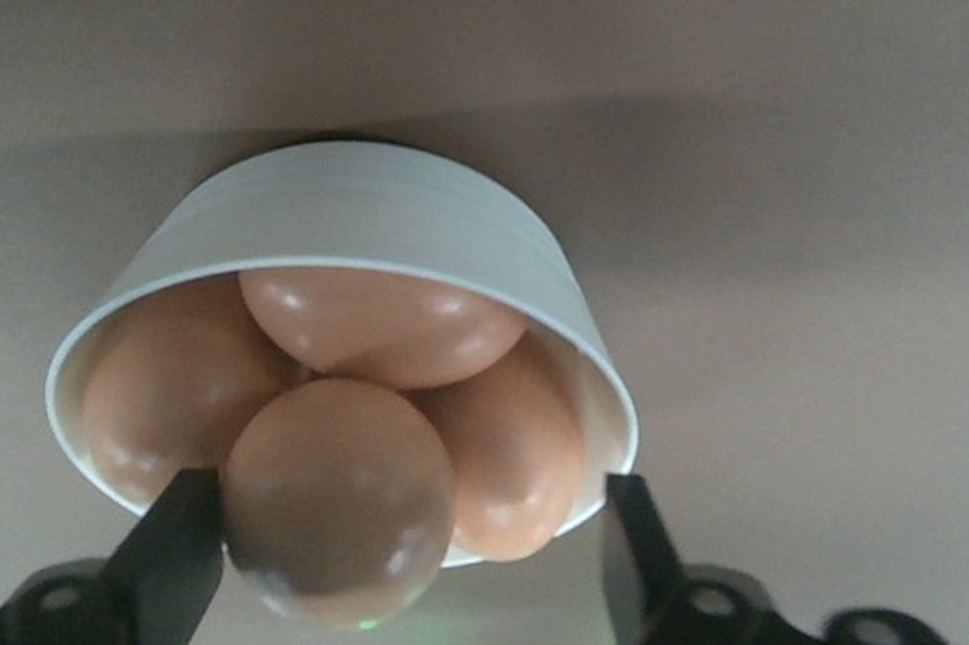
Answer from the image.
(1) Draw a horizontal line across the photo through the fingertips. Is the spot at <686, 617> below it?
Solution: Yes.
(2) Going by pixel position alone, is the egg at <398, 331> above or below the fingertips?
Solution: Above.
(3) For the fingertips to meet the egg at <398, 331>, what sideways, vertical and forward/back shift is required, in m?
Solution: Left: 0.003 m, up: 0.037 m, back: 0.006 m.
